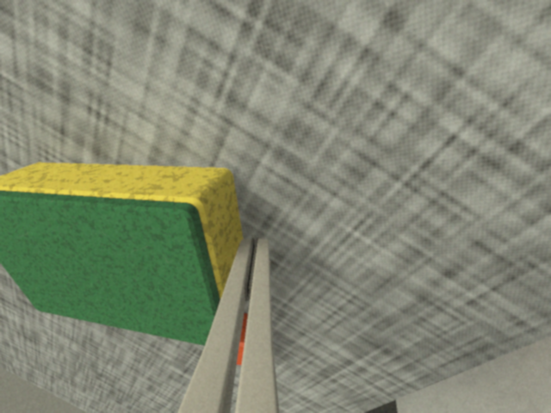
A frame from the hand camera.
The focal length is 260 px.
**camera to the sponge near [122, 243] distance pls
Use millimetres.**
About 86 mm

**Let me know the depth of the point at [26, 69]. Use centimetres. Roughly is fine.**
About 10 cm

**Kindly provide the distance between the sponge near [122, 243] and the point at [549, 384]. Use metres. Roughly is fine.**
About 0.56 m

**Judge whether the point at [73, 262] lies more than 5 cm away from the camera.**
Yes

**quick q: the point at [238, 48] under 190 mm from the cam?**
Yes

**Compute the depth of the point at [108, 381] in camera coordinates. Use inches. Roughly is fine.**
About 10 in

